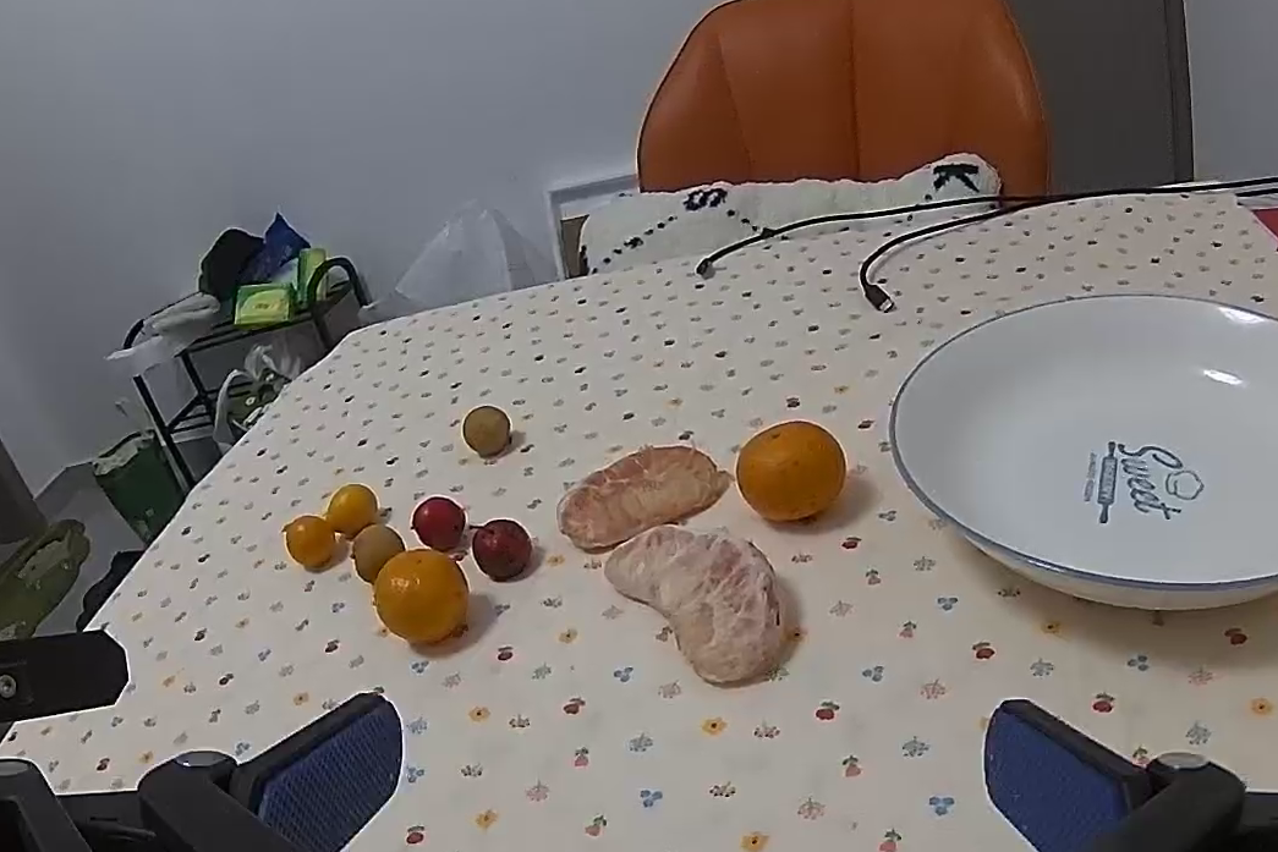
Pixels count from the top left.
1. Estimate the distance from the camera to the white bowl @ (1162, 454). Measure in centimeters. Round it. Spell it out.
Thirty-five centimetres
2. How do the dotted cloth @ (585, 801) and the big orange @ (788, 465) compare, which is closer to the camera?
The dotted cloth
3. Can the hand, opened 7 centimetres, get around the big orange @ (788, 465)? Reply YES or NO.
YES
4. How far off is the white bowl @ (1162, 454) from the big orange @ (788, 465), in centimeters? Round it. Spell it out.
Sixteen centimetres
